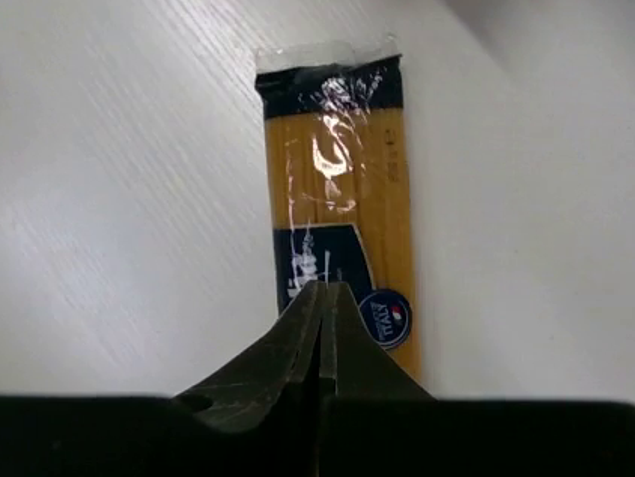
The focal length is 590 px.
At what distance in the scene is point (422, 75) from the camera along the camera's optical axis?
0.335m

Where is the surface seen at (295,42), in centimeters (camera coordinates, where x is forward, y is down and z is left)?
(33.8, -11.3, 1.2)

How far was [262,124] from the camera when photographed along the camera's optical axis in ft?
1.117

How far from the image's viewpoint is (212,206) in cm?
34.3

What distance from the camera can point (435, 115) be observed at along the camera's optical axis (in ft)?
1.099

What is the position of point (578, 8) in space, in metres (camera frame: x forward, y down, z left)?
(0.329, -0.134, -0.152)

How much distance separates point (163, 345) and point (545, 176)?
241 millimetres

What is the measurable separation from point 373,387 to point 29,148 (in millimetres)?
326

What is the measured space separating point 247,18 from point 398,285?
0.175 metres

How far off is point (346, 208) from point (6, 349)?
214mm

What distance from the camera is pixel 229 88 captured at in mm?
341

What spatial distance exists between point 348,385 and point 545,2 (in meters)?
0.320

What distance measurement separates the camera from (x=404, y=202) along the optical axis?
32.2 cm

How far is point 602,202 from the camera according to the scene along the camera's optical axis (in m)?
0.331

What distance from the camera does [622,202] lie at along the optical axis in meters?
0.330

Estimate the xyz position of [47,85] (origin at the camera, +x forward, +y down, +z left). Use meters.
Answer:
(0.346, -0.089, 0.156)

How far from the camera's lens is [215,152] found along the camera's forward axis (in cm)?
34.2

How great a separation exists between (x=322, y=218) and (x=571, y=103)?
15.8 centimetres
